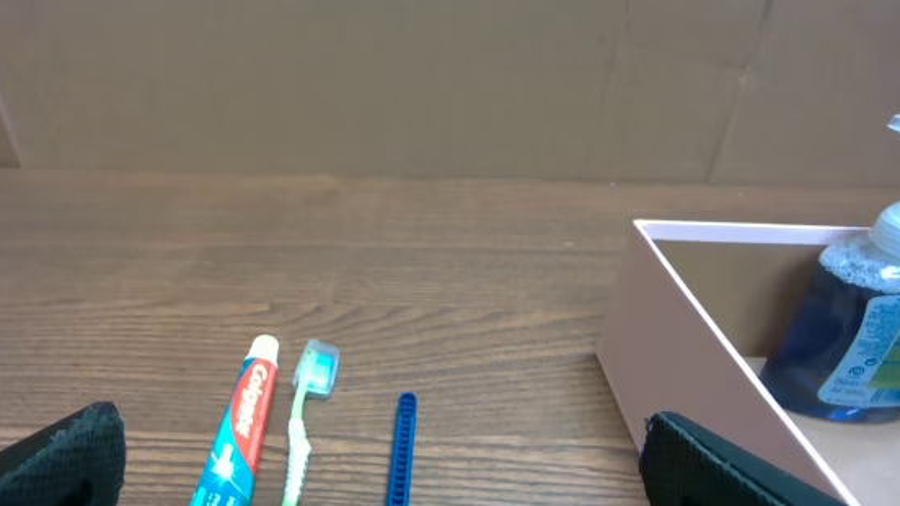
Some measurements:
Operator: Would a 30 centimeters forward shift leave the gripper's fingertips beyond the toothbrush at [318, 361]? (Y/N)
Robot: Y.
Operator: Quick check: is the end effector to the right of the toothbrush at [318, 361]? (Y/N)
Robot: Y.
